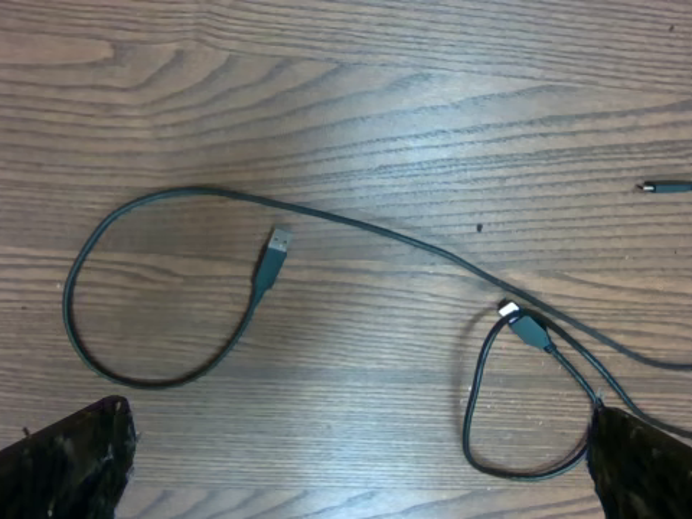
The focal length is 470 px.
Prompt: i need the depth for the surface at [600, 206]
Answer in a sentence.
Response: The estimated depth of the surface at [600, 206] from the camera is 30.2 cm.

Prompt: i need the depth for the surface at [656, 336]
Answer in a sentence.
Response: The estimated depth of the surface at [656, 336] from the camera is 32.0 cm.

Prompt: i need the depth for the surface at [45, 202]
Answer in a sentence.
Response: The estimated depth of the surface at [45, 202] from the camera is 28.9 cm.

